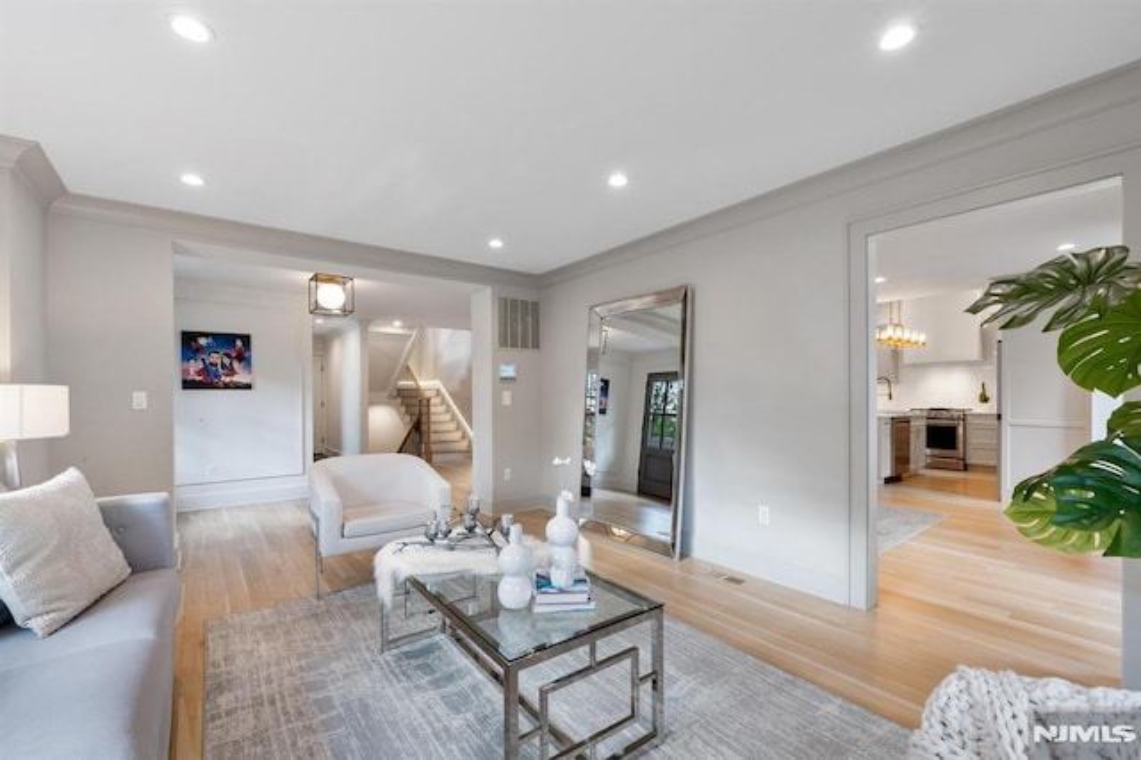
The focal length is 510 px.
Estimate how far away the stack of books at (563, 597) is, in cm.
189.3
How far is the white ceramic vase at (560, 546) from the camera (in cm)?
200.4
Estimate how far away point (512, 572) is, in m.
1.886
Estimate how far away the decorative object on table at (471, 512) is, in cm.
269.4
